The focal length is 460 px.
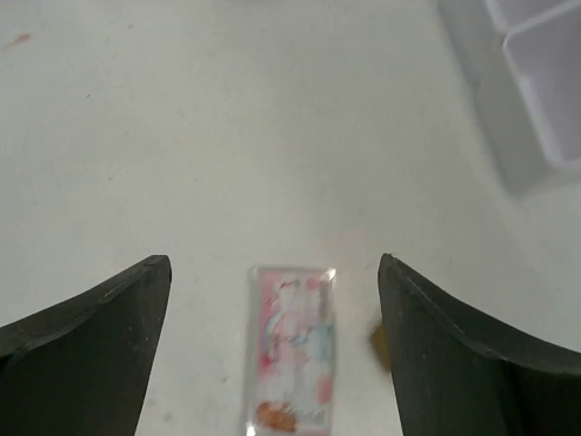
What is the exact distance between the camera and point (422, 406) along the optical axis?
103 millimetres

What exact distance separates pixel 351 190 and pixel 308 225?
0.042 m

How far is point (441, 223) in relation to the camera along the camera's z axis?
1.119 ft

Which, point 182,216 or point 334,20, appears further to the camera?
point 334,20

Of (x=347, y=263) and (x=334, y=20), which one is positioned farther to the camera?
(x=334, y=20)

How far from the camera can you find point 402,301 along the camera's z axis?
120 millimetres

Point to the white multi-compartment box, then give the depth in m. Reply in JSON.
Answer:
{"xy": [563, 46], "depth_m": 0.303}

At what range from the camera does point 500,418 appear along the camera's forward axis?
0.065 m

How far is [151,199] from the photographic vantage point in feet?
1.212

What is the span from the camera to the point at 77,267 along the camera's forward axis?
1.185 ft

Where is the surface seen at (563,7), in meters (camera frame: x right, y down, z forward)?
(0.168, -0.129, 0.278)

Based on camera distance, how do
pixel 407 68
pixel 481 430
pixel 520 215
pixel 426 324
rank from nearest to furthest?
pixel 481 430, pixel 426 324, pixel 520 215, pixel 407 68

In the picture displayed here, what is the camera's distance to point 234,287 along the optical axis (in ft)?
1.131

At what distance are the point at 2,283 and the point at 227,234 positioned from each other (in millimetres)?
185

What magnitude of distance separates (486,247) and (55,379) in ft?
1.028

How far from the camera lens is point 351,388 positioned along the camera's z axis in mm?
318

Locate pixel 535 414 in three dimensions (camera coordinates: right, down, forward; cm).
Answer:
(3.0, 2.4, 5.6)

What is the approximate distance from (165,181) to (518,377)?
0.342 metres
